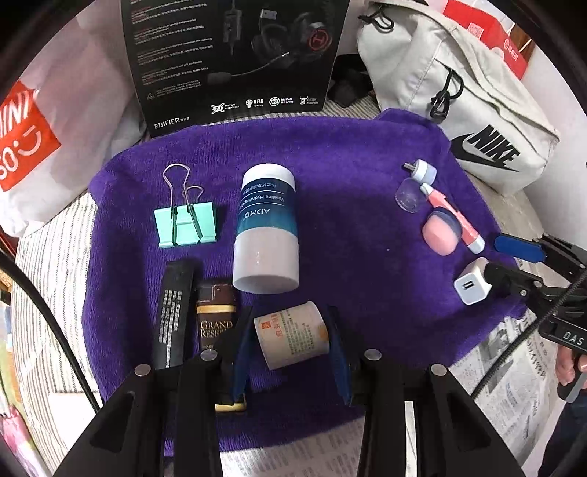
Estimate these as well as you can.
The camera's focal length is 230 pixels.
Judging by eye, the purple towel at pixel (x=330, y=154) is 19.0 centimetres from the camera.
Between the black flat bar at pixel (x=172, y=312) and the white USB charger at pixel (x=471, y=284), the one lying at greater depth is the white USB charger.
From where the picture was taken, the orange label at pixel (x=322, y=332) is about 10.3 centimetres away.
The range from the camera to the surface at (x=391, y=370) is 6.7 centimetres.
Judging by eye, the green binder clip at pixel (x=185, y=224) is 13.6 centimetres from the camera.
Along the camera's viewing axis, the teal-and-white Vaseline bottle at pixel (x=265, y=227) is 11.5 centimetres out.
